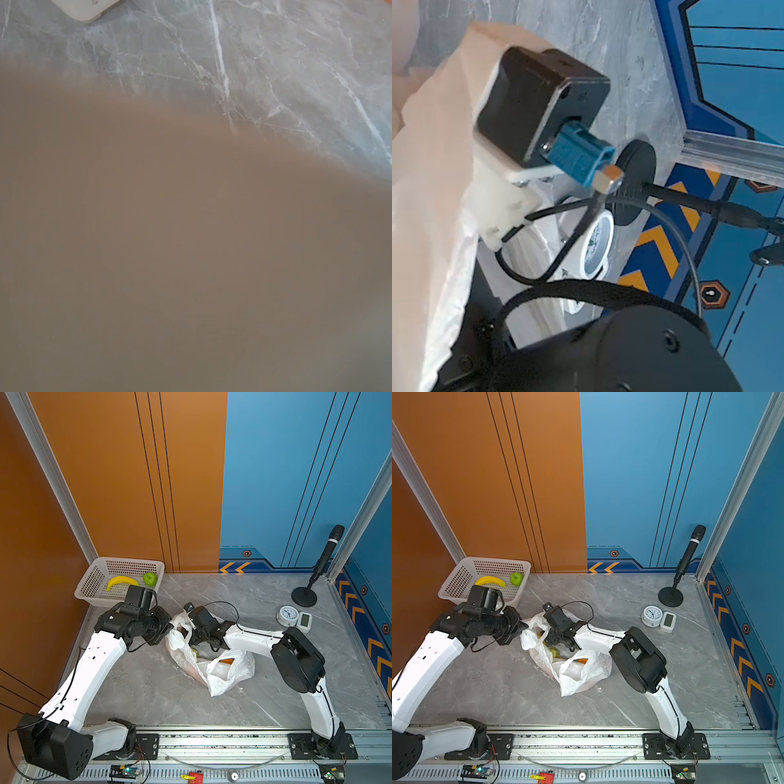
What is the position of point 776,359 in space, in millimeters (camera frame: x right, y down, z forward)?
(234, 213, 839)

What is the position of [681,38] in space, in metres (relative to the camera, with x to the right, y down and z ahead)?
(0.113, -0.204, 0.777)

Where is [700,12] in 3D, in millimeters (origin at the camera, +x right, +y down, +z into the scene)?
(125, -219, 722)

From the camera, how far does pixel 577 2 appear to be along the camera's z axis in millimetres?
522

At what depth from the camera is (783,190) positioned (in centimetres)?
93.9

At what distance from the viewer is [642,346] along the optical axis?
0.521 feet

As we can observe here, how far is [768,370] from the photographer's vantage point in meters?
0.83

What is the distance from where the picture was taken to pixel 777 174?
930 mm

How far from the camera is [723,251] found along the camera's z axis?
91.7 cm

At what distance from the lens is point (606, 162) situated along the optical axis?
209mm

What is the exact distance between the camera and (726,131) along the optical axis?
0.95 m

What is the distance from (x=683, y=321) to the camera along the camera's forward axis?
0.573 ft

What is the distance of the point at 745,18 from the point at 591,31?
0.23m
